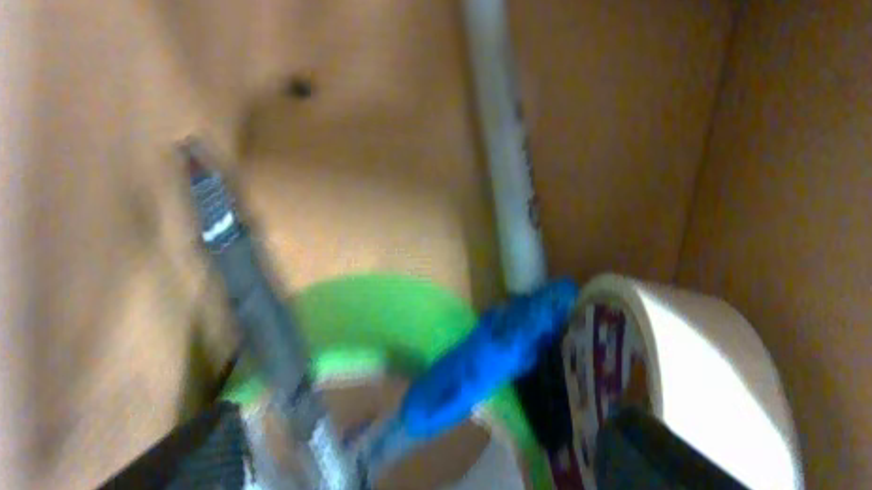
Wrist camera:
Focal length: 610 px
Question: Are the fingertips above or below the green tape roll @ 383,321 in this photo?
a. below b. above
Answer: a

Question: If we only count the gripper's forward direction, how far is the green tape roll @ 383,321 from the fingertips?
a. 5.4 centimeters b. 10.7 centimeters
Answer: a

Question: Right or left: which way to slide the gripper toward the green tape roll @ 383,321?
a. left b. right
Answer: a

